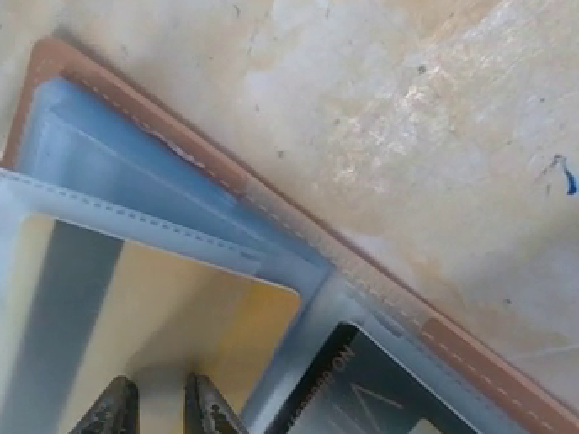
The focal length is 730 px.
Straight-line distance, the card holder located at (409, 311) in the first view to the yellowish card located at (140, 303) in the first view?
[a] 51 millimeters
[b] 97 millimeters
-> [a] 51 millimeters
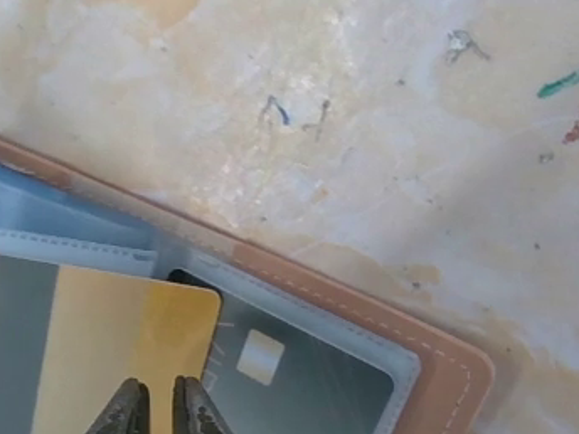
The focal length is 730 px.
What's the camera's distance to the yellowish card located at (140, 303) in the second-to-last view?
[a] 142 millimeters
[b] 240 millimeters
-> [a] 142 millimeters
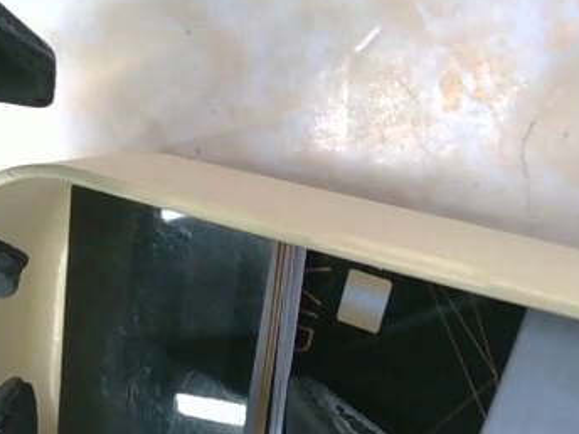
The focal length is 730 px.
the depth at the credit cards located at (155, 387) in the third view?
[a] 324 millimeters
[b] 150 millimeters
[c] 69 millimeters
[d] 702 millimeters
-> [b] 150 millimeters
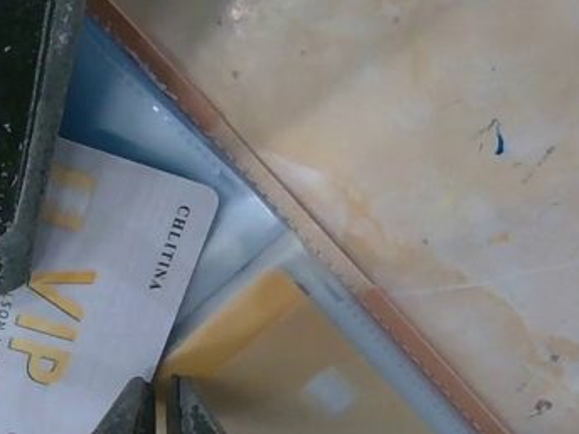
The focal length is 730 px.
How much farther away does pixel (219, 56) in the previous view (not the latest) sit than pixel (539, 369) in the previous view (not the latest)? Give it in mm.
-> 23 millimeters
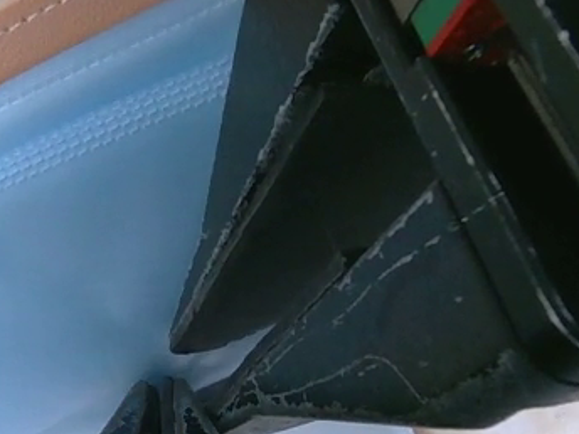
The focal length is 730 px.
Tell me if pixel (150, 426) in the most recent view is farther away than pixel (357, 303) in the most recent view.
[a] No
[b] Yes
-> [b] Yes
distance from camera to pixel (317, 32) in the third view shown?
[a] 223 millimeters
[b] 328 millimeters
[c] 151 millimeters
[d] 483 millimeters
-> [c] 151 millimeters
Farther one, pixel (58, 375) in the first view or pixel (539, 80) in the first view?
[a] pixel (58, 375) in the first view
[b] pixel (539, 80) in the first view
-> [a] pixel (58, 375) in the first view
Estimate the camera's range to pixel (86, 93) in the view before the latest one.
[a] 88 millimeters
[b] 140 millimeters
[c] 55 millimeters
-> [b] 140 millimeters
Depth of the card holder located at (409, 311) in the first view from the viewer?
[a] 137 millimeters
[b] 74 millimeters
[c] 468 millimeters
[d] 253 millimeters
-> [a] 137 millimeters
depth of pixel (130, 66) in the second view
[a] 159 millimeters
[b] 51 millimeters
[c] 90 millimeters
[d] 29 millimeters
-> [a] 159 millimeters
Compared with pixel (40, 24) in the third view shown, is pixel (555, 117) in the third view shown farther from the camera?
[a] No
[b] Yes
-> [a] No
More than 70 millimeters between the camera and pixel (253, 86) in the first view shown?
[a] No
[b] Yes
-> [b] Yes
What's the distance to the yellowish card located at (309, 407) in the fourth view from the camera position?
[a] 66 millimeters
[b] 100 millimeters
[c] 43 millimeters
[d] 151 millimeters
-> [d] 151 millimeters
